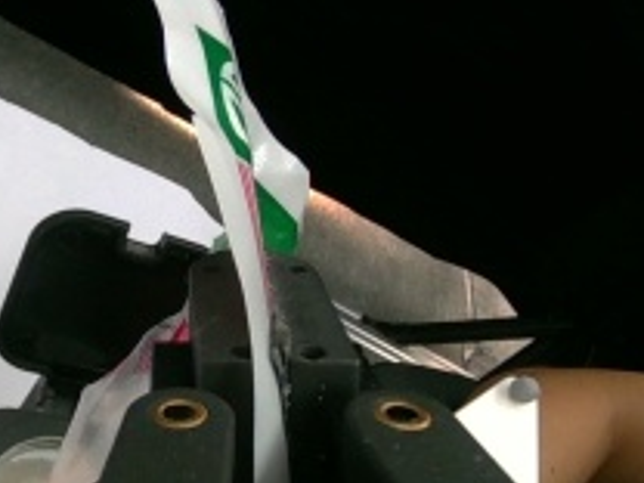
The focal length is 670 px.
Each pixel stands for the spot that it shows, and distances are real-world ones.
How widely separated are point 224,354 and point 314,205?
1729mm

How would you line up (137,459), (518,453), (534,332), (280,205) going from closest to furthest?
(137,459) < (280,205) < (518,453) < (534,332)

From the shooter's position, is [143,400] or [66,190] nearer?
[143,400]

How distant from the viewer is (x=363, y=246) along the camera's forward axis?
1.836m

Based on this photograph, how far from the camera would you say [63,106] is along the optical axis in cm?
141.0

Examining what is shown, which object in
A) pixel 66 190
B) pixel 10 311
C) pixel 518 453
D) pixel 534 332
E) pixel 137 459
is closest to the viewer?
pixel 137 459

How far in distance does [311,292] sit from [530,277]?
1.613 meters

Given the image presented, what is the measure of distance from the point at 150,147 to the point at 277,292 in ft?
4.806

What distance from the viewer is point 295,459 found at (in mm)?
83

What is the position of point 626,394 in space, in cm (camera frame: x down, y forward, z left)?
(9.6, 45.7, -18.5)

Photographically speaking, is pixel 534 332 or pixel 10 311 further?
pixel 534 332

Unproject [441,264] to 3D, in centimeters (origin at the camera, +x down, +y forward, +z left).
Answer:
(6.7, 200.0, -32.3)

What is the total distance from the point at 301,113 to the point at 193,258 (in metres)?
1.210

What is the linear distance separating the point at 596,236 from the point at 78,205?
1308mm

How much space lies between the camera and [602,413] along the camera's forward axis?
0.441 m

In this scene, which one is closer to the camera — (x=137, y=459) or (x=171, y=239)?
(x=137, y=459)

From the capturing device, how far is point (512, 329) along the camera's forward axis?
1604 mm

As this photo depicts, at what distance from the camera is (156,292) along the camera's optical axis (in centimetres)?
23.8

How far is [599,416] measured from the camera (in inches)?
17.22

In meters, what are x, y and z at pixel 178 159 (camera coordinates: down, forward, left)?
(-0.190, 1.528, 0.334)

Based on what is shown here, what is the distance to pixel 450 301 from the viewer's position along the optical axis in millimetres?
1906

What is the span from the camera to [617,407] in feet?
1.478

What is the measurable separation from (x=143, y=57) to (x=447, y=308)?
40.32 inches
